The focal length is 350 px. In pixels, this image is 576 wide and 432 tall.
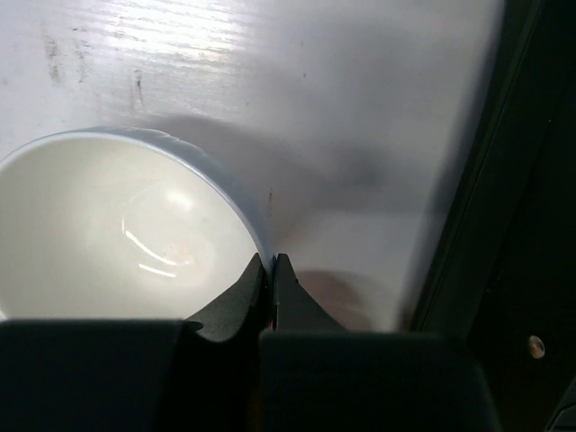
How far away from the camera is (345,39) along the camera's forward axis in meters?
0.166

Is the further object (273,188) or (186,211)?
(273,188)

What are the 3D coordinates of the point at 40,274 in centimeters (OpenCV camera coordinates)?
(-10.6, 2.4, 15.1)

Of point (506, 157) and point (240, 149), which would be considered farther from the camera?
point (240, 149)

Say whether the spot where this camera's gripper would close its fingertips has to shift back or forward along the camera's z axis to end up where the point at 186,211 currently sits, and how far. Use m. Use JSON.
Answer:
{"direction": "forward", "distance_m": 0.022}

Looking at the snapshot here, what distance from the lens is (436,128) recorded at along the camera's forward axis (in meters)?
0.186

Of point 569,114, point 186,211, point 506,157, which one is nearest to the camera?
point 569,114

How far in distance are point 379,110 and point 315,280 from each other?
0.107 meters

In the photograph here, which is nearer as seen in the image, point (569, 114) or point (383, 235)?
point (569, 114)

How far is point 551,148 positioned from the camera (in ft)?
0.425

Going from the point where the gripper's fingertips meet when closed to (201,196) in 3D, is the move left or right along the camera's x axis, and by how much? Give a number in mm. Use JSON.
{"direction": "left", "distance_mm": 34}

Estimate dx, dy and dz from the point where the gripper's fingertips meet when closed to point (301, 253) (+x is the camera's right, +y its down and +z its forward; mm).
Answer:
(15, 3, 64)

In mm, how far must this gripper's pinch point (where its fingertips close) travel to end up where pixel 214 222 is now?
38

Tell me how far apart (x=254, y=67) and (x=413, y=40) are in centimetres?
7.8

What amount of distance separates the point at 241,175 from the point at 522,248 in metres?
0.134

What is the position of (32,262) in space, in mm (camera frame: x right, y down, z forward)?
(-108, 19, 148)

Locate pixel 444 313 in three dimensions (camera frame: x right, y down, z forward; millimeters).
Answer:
(80, 48, 177)

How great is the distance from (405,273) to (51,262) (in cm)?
19.2

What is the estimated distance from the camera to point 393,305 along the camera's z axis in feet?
0.763

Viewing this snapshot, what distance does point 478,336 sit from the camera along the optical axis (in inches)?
6.15

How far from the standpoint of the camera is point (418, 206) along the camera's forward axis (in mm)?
204

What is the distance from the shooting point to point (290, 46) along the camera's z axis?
166 millimetres

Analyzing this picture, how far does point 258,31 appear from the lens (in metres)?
0.163

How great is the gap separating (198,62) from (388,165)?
111mm

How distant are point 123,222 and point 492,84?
19.4 cm

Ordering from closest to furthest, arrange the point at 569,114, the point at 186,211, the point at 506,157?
1. the point at 569,114
2. the point at 506,157
3. the point at 186,211

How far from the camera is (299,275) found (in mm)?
220
